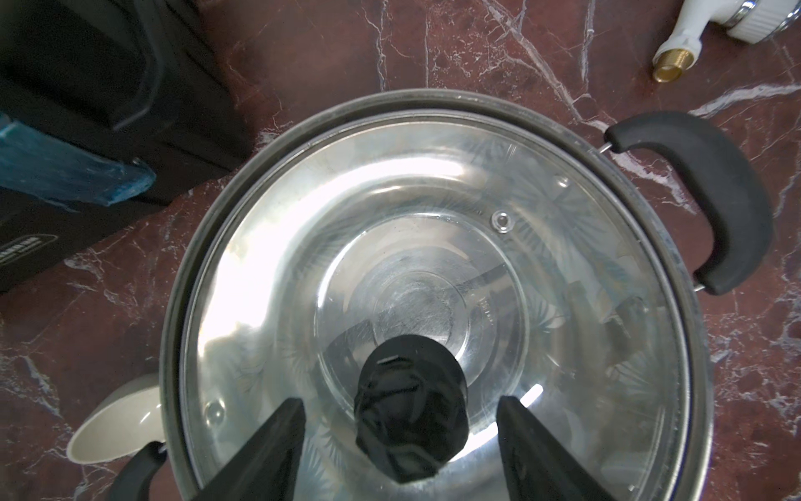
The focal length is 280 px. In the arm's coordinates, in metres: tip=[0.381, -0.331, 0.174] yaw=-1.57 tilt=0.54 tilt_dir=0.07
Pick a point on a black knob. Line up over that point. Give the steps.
Black knob: pixel (409, 416)
Spot straight below the gripper: (400, 407)
Offset right in the picture ≈ 0.003 m
Offset up in the picture ≈ 0.000 m
Picture right, in the arm's axes = (cos(yaw), sin(yaw)) = (cos(-1.57), sin(-1.57)) = (0.001, -1.000)
Picture up, in the arm's axes = (-sin(yaw), cos(yaw)) = (1.000, 0.001)
Move = offset right * picture right + offset up * picture up = 0.003 * (0.001, -1.000) + 0.000 * (1.000, 0.001) = (0.000, -0.003) m
Goal = tip + move = (0.381, -0.331) + (0.000, -0.003) = (0.381, -0.334) m
Distance to move = sqrt(0.000^2 + (-0.003)^2) = 0.003 m
Lined up before the move (within 0.02 m)? 0.003 < 0.02, so yes
